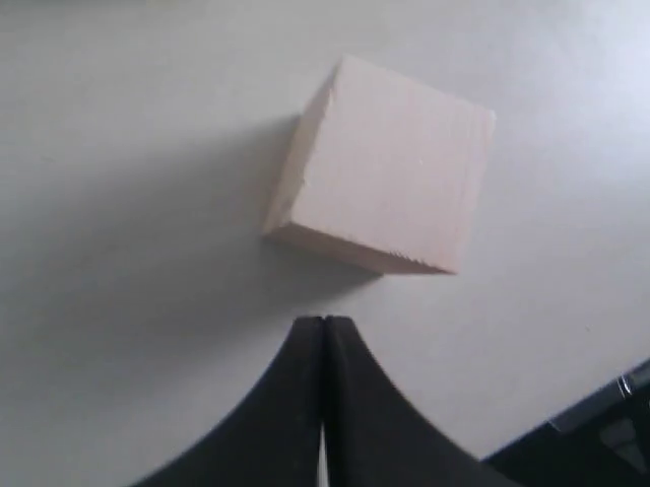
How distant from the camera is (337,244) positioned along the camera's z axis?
0.731ft

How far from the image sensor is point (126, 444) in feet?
0.815

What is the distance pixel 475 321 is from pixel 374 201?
0.142 m

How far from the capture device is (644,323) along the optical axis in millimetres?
339

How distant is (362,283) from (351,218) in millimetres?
97

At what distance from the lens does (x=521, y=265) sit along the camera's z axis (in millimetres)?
319

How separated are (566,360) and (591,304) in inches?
1.61

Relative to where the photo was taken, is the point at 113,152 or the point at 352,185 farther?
the point at 113,152

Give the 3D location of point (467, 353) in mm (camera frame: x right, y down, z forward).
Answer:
(87, 80, 302)

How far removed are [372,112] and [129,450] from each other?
0.200 m

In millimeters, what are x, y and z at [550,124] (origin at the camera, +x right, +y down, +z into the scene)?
(153, -65, 339)

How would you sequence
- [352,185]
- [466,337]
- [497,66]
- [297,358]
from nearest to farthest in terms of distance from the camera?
1. [297,358]
2. [352,185]
3. [466,337]
4. [497,66]

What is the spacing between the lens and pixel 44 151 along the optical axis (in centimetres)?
25.5

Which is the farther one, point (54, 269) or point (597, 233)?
point (597, 233)

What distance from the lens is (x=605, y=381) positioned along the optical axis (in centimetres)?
32.6

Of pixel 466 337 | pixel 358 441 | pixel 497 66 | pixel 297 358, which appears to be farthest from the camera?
pixel 497 66

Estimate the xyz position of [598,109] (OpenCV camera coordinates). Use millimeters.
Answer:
(192, -78, 351)

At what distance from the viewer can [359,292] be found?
289 millimetres

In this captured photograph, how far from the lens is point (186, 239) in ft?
0.877

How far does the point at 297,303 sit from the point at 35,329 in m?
0.129

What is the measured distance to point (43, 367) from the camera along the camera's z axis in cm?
24.2

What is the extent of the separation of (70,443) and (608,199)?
353mm

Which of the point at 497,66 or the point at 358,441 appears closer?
the point at 358,441
